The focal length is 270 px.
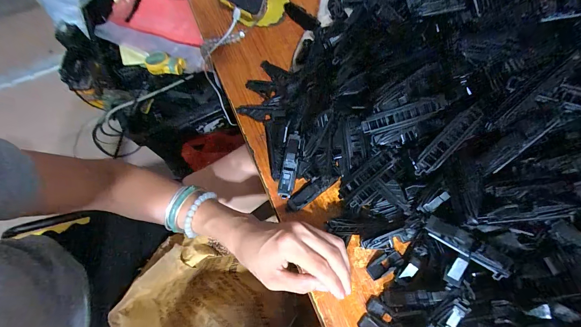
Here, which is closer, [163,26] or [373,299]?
[373,299]

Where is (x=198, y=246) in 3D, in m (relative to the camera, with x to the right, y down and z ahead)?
(-0.138, 0.126, 0.409)

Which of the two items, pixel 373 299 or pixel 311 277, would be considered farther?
pixel 373 299

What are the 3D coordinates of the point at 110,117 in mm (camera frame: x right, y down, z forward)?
(-508, -131, 769)

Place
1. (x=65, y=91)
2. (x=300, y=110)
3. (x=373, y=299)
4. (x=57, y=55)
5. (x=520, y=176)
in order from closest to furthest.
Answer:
(x=520, y=176), (x=373, y=299), (x=300, y=110), (x=65, y=91), (x=57, y=55)

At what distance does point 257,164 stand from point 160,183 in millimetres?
124

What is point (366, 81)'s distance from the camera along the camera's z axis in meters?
0.307

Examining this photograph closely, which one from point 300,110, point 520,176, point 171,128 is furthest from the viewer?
point 171,128

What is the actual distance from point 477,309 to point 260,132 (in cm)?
30.1

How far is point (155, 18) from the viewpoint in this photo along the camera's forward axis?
33.73 inches

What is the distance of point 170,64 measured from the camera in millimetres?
795

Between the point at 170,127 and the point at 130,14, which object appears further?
the point at 130,14

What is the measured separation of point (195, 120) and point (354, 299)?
0.642 meters

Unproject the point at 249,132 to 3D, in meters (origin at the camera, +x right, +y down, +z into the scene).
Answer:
(-0.056, -0.043, 0.372)

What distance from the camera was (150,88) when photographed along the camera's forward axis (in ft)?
2.635

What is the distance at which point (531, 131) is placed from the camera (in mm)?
235

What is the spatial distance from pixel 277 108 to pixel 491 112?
0.769 feet

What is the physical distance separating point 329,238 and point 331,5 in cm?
34.9

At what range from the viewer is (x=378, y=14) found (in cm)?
32.3

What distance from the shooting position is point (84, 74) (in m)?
1.005

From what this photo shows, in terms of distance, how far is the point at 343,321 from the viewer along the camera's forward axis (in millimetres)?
288

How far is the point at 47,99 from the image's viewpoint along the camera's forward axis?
39.11 inches

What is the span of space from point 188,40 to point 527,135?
0.839 m
